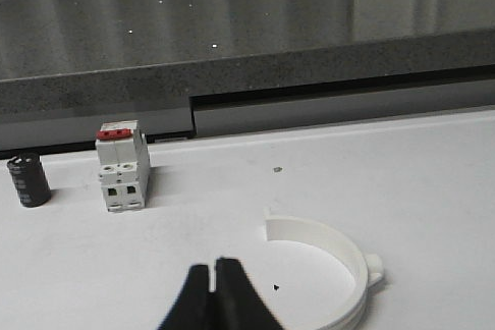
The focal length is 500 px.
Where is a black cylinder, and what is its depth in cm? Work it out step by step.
Pixel: (24, 167)
Endpoints: (20, 154), (37, 204)
Apparent span = √((37 - 20)² + (204 - 154)²) = 53 px
Physical span ≈ 5.2 cm
Depth = focal length × physical span / apparent span = 500 × 5.2 / 53 = 49.1 cm
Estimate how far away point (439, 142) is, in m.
0.520
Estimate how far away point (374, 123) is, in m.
0.569
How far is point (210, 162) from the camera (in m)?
0.536
